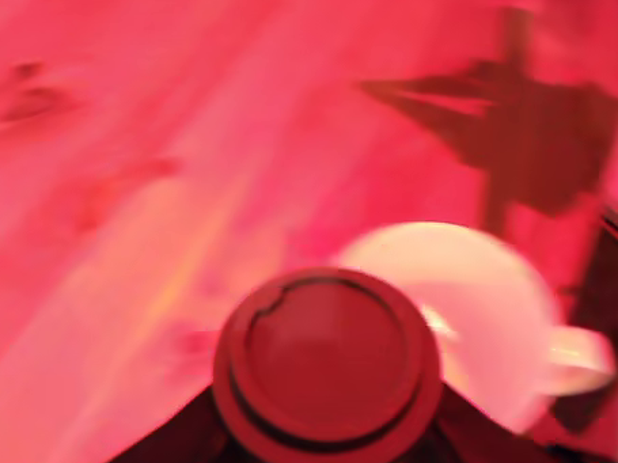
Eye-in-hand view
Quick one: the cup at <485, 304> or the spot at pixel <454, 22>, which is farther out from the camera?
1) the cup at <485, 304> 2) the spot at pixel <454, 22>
2
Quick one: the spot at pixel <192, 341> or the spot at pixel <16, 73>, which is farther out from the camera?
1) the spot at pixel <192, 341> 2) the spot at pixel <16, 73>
2
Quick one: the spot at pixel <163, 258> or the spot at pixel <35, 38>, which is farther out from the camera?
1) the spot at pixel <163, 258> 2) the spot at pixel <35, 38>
2
